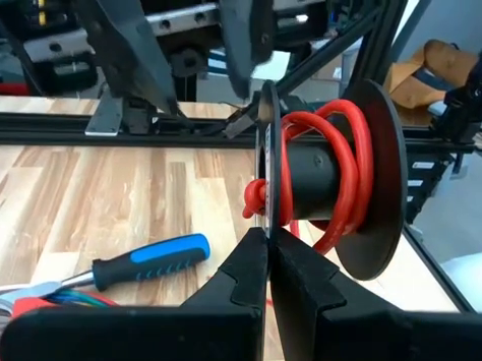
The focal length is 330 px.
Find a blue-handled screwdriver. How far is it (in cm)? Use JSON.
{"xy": [168, 255], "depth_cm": 33.7}
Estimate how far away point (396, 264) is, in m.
0.398
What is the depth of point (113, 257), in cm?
36.5
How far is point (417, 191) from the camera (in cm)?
68.7
